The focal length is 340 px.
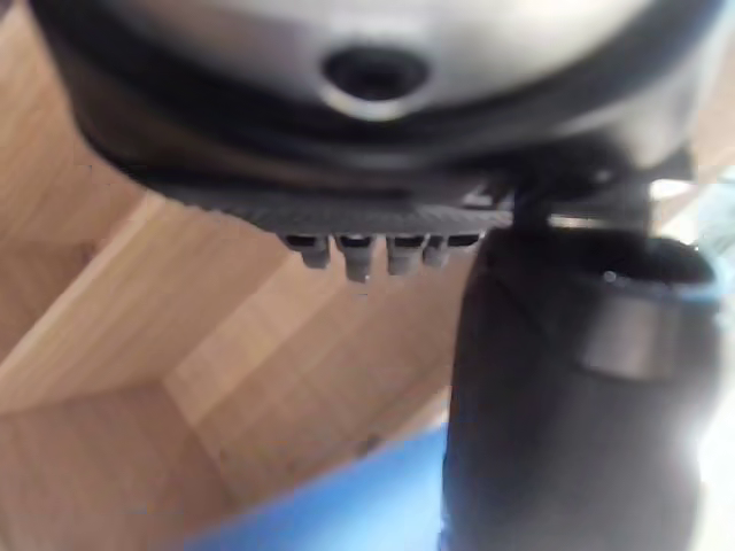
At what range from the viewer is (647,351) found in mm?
38

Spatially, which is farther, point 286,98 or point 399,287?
point 399,287

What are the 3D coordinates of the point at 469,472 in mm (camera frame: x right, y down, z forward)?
(15, 30, 60)

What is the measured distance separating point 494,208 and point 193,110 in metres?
0.047

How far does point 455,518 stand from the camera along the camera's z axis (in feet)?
0.211

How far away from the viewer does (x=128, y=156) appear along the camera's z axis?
5.2cm

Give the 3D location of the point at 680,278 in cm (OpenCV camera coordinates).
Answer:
(3.3, -0.2, 3.8)

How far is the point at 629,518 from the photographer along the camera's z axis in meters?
0.041

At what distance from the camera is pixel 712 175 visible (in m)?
0.231

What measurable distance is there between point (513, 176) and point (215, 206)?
0.051m

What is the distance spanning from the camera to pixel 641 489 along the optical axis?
40 millimetres

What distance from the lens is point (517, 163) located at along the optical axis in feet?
0.165

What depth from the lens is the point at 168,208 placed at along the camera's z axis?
37.3 cm

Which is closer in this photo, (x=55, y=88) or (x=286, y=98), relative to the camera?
(x=286, y=98)

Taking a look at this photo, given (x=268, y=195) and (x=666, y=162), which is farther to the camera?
(x=666, y=162)

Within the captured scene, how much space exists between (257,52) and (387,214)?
31mm

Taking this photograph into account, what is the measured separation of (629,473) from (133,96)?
0.254 feet

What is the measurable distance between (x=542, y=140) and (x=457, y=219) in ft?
0.064

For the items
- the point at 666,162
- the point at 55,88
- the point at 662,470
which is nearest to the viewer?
the point at 662,470

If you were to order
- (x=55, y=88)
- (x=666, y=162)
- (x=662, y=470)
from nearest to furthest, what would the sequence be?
(x=662, y=470)
(x=666, y=162)
(x=55, y=88)

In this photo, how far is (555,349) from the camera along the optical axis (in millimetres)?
44

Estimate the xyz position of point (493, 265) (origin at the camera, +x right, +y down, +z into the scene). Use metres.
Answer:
(0.017, -0.005, 0.054)

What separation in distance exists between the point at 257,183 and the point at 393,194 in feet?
0.071
